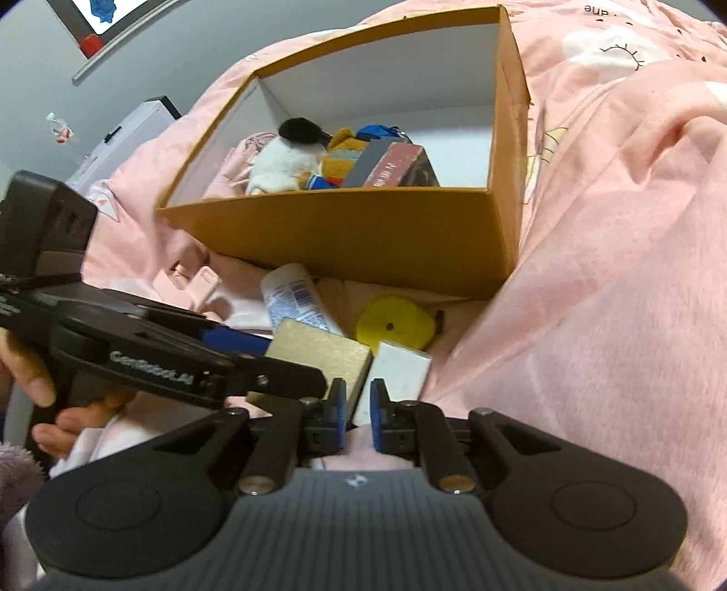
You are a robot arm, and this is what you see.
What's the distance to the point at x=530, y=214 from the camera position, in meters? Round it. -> 0.23 m.
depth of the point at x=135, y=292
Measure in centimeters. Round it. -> 30 cm.
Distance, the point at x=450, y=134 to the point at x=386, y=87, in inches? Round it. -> 4 in.
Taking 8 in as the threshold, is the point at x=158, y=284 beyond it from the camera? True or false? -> True.
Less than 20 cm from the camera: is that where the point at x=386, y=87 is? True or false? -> False.
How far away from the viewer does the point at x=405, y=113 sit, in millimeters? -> 344 mm.
